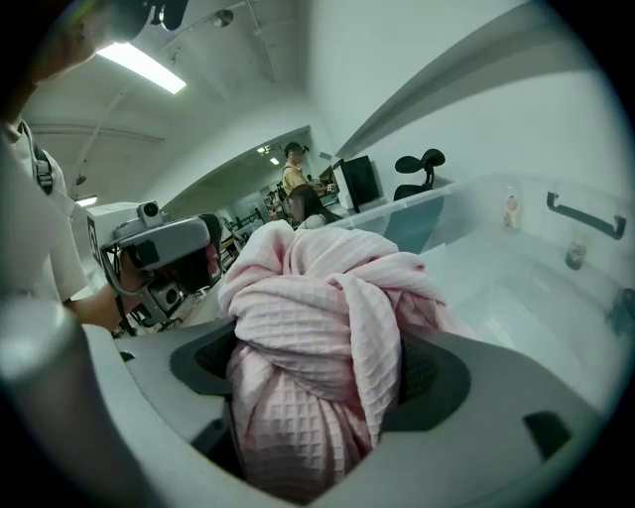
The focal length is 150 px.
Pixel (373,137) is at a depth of 1.212 metres.
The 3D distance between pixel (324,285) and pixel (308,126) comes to 3.024 metres.
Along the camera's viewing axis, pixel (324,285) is 0.068 metres out.
